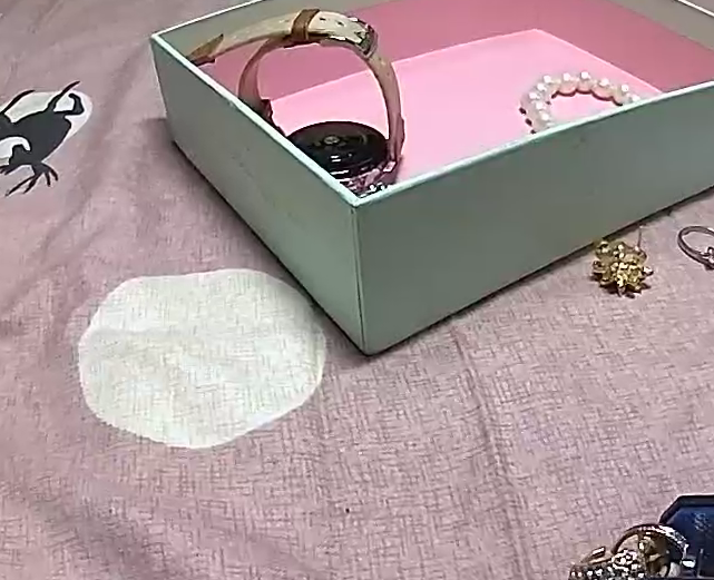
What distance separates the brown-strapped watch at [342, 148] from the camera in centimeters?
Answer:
23.7 cm.
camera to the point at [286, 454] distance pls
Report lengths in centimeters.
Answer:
15.0 cm.
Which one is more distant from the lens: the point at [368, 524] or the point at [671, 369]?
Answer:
The point at [671, 369].
